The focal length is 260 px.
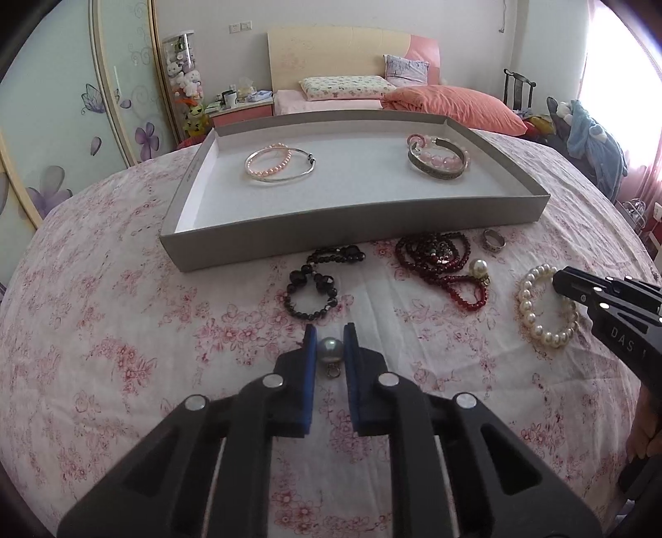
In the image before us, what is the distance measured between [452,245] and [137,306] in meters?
0.228

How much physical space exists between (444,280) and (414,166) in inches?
5.97

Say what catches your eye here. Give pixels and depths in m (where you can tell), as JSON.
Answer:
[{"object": "thin silver bangle", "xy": [289, 174]}, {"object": "floral bedsheet", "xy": [124, 331], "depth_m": 0.125}, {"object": "grey pearl pendant", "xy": [330, 349], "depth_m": 0.117}, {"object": "single white pearl pendant", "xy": [478, 268], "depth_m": 0.146}]

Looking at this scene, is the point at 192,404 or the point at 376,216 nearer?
the point at 192,404

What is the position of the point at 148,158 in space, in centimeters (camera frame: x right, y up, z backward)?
(-119.5, 73.3, -123.2)

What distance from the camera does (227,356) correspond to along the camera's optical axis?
4.77 inches

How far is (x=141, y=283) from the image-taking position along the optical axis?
0.151 meters

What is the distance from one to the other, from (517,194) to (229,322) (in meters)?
0.292

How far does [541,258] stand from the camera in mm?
164

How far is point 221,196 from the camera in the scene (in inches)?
8.25

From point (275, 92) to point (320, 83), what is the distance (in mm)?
404

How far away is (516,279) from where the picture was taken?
0.493 feet

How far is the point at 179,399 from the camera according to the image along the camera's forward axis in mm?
103

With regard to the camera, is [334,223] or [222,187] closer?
[334,223]

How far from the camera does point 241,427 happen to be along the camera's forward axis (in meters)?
0.055

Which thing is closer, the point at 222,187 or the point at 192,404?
the point at 192,404

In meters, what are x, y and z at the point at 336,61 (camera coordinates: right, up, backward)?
(0.047, 1.643, -1.510)

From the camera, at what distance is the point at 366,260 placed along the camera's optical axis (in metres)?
0.161
